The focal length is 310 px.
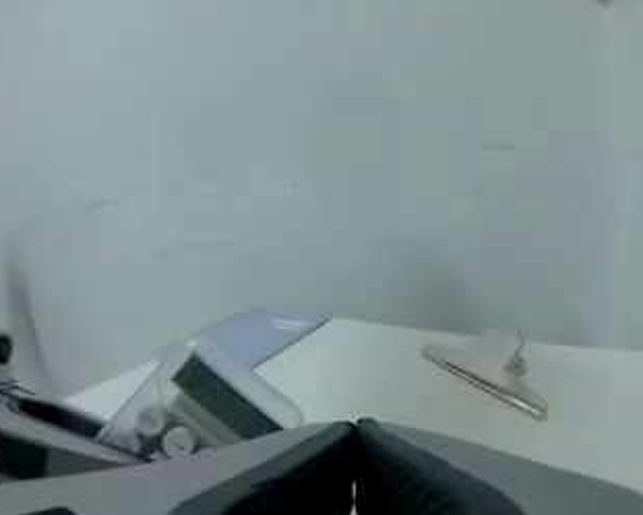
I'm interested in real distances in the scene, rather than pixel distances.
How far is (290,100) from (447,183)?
43.4 centimetres

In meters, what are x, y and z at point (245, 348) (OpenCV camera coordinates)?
(-0.123, 0.145, 0.485)

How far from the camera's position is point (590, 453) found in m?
0.186

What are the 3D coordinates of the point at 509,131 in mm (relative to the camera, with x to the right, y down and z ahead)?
(462, -318, 664)

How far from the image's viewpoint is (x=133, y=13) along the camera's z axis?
72.9 cm

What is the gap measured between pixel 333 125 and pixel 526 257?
593 millimetres

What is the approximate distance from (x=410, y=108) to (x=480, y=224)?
33.3 centimetres

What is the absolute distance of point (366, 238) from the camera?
2.468ft

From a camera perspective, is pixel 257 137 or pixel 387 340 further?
pixel 257 137

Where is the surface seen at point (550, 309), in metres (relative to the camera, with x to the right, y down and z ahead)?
(0.624, 0.143, 0.717)

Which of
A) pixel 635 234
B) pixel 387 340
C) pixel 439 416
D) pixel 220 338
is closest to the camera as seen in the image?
pixel 439 416

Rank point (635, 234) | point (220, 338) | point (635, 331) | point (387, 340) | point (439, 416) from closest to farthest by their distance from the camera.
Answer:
point (439, 416) → point (387, 340) → point (220, 338) → point (635, 234) → point (635, 331)

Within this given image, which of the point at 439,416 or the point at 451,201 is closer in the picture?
the point at 439,416

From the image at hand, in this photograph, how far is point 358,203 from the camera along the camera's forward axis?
0.741 metres

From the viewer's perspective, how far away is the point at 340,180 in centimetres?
73.9

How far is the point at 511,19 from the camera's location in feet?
2.008

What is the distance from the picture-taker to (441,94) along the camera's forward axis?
67.3 centimetres

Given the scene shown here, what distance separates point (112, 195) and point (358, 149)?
2.322ft

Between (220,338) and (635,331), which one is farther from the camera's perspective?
(635,331)

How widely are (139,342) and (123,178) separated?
48.9 centimetres

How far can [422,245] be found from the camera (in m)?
0.736

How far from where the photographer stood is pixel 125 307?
2.882 ft

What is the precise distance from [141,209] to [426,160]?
771mm
